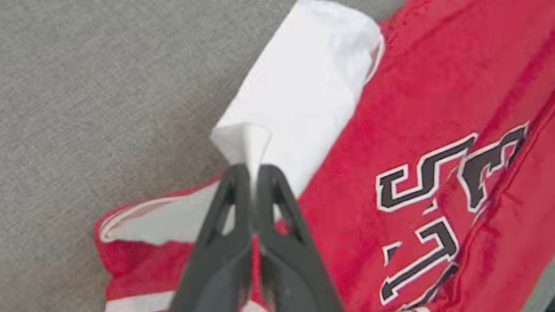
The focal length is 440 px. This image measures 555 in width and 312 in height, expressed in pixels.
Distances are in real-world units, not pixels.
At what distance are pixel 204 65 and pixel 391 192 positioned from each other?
0.131 m

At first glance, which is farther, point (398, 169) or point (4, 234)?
point (398, 169)

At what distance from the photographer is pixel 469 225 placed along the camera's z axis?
0.281 meters

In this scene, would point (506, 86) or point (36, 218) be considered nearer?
point (36, 218)

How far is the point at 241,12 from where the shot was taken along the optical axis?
0.889 feet

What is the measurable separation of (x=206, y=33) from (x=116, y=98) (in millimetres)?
67

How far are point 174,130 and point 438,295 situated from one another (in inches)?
7.19

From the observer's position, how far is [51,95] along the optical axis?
229 millimetres

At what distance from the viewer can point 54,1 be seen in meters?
0.243

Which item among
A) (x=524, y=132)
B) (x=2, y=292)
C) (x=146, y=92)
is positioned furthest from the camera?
(x=524, y=132)

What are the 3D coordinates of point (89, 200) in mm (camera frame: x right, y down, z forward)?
(-95, 23, 221)

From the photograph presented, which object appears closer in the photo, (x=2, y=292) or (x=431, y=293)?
(x=2, y=292)

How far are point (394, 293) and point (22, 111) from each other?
0.740 feet

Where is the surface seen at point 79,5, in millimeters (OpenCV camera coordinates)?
(-116, -88, 246)

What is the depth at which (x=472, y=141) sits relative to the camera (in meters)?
0.274

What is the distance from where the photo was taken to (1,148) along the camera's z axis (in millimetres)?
217

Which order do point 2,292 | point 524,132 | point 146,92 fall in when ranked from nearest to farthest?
point 2,292 < point 146,92 < point 524,132

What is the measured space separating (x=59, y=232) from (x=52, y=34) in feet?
0.362

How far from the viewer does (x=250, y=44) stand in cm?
26.6

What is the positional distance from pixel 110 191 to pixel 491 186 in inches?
9.13

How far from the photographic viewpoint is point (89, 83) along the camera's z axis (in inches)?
9.27

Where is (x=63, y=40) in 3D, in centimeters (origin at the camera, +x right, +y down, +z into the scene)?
(-12.1, -6.5, 23.8)

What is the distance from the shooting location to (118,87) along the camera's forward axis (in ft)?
0.782
